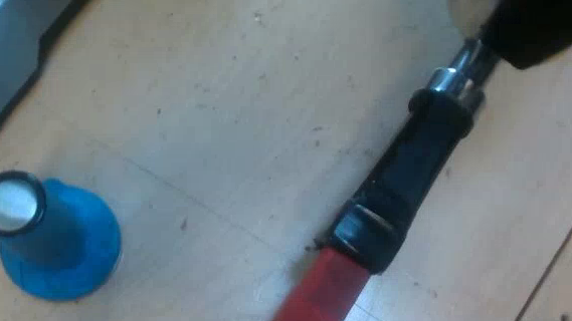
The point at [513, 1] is 97 mm above the table.
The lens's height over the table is 272 mm.
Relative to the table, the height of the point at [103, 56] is 0 mm.
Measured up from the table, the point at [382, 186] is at 56 mm.
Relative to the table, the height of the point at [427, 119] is 59 mm.
